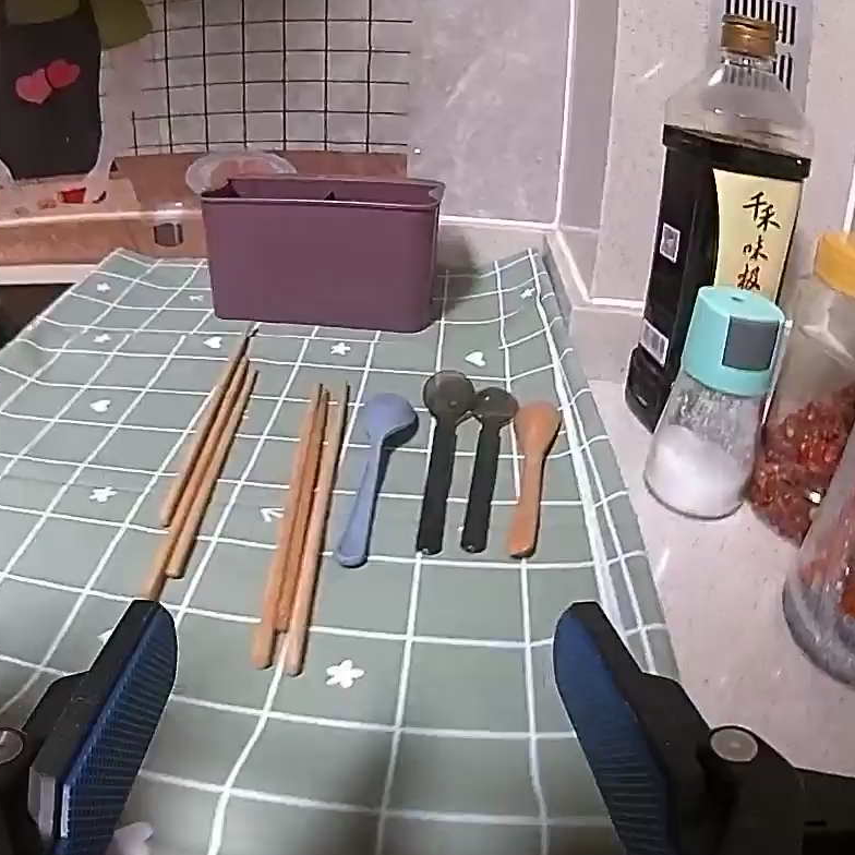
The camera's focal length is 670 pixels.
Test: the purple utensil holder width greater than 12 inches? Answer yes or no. no
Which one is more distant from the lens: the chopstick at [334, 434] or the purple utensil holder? The purple utensil holder.
